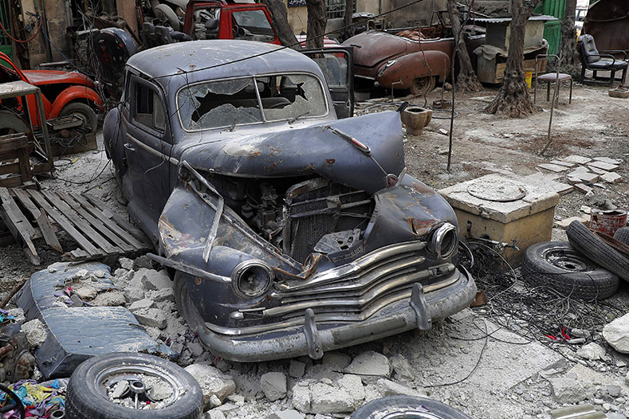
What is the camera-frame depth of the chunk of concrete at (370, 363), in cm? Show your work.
Edge pixels: (344, 370), (390, 371)
Physical size parallel to the image plane ≈ 31.3 cm
Apparent size = sqrt((390 - 344)^2 + (371 - 370)^2) = 46 px
Focal length ≈ 620 px
Depth = focal length * physical size / apparent size = 620 * 31.3 / 46 = 421.9 cm
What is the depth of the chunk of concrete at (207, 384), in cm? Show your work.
Edge pixels: (199, 362), (223, 400)
Physical size parallel to the image plane ≈ 29.5 cm
Apparent size = sqrt((223 - 199)^2 + (400 - 362)^2) = 45 px
Depth = focal length * physical size / apparent size = 620 * 29.5 / 45 = 406.4 cm
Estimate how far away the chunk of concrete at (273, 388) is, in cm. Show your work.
Edge pixels: (273, 371), (273, 401)
Physical size parallel to the image plane ≈ 19.2 cm
Apparent size = 401 - 371 = 30 px
Depth = focal length * physical size / apparent size = 620 * 19.2 / 30 = 396.8 cm
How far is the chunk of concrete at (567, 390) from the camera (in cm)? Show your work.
Edge pixels: (551, 390), (584, 390)
Physical size parallel to the image plane ≈ 21.8 cm
Apparent size = 584 - 551 = 33 px
Depth = focal length * physical size / apparent size = 620 * 21.8 / 33 = 409.6 cm
